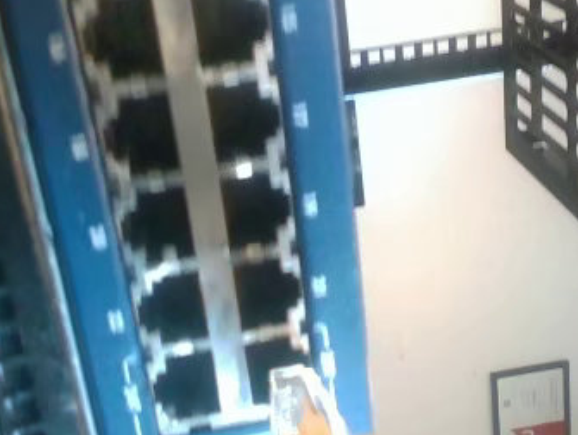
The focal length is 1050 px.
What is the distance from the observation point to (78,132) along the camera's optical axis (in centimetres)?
14.7

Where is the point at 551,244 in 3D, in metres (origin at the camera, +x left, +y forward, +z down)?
(-0.942, 3.742, 0.095)

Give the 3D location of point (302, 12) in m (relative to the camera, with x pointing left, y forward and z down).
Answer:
(-0.002, 0.145, -0.028)

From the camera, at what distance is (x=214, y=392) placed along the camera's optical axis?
16.6 centimetres

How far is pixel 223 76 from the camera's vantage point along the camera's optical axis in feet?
0.483

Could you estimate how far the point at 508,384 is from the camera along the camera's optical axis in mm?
4251

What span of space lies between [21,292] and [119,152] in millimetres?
24

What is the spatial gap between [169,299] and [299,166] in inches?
1.11

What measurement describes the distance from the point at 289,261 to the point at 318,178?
0.046ft

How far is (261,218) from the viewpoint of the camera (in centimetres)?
15.6

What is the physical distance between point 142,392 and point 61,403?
1.6cm

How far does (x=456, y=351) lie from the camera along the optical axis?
13.101ft

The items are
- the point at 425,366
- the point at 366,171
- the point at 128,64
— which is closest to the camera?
the point at 128,64

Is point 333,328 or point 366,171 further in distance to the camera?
point 366,171

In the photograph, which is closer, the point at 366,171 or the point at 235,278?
the point at 235,278

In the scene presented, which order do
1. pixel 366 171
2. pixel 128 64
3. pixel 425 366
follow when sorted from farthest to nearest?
1. pixel 425 366
2. pixel 366 171
3. pixel 128 64

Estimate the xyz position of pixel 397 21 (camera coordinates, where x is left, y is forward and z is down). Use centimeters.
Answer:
(-30.9, 300.8, -55.6)

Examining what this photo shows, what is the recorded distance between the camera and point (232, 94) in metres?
0.148

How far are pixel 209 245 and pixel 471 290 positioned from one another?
147.72 inches

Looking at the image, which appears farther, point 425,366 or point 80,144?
point 425,366

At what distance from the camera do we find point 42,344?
0.146 metres

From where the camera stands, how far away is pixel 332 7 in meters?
0.146
